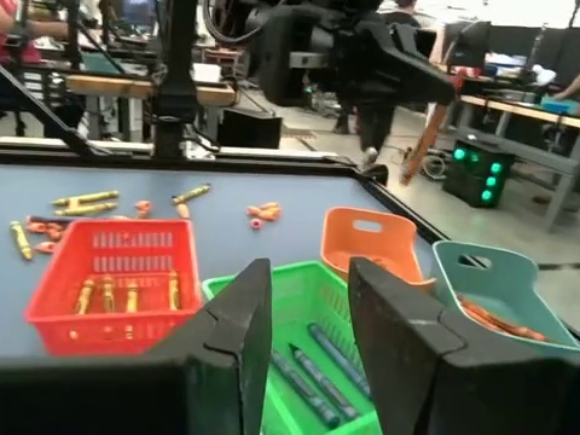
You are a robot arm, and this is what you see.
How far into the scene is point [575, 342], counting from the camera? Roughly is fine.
33 cm
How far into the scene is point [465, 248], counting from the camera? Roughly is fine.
42 cm
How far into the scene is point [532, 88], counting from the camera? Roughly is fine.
355 cm
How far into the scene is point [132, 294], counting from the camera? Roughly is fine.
35 cm
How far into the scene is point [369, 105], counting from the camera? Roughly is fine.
30 cm
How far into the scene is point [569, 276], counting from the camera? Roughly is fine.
268 cm
